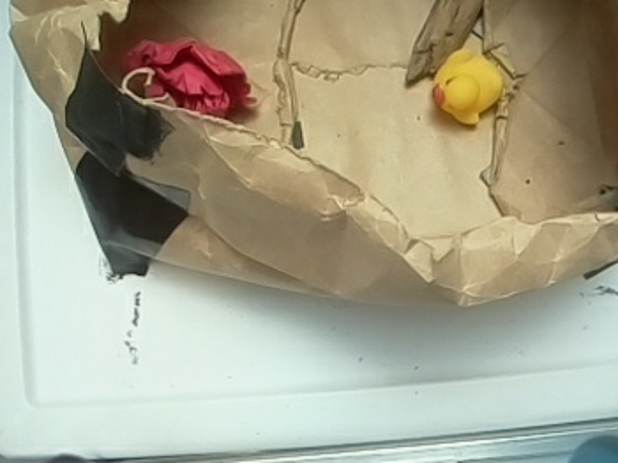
**Question:** If a laser pointer held at the yellow duck put its dot on the red crumpled paper wad, in which direction across the image was it shining, right or left?
**Answer:** left

**Question:** To put the red crumpled paper wad dead centre, is aiming the camera a bit more to the left the correct fix?
**Answer:** yes

**Question:** If the robot grabbed at the view's centre and missed the yellow duck, on which side of the yellow duck did that attempt land, left or right?
**Answer:** left

